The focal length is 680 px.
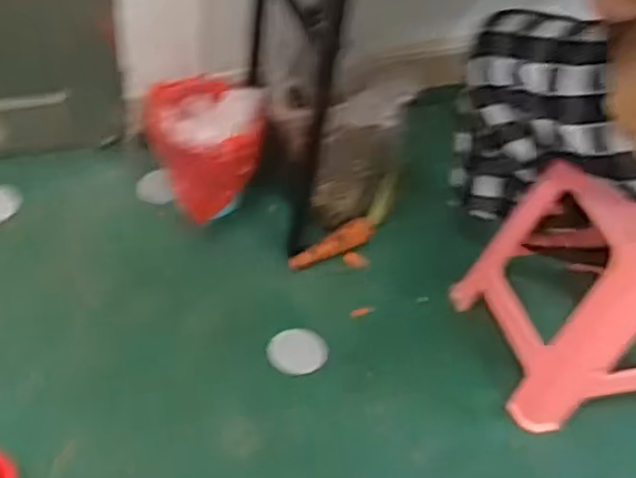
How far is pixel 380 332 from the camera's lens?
4.770 ft

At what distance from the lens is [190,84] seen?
4.801 feet

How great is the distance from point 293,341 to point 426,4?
67.6cm

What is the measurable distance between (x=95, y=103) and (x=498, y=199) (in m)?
0.899

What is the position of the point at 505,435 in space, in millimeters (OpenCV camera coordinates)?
(351, 379, 1309)

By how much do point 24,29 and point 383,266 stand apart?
0.913m

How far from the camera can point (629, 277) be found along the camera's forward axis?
1.165 meters

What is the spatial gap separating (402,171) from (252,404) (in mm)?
647

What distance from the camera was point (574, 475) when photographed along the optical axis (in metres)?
1.305

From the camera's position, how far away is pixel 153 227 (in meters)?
1.528

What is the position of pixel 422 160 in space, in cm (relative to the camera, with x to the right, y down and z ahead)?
(21.8, -15.7, 161.0)

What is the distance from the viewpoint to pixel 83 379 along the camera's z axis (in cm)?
127.4

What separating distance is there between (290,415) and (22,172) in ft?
2.779

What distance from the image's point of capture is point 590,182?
1183mm

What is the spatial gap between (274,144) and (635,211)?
78.3cm

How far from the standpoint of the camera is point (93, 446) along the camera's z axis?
3.891 ft

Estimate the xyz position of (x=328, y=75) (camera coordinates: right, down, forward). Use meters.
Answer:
(0.008, -0.269, 1.274)

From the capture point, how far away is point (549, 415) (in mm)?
1315
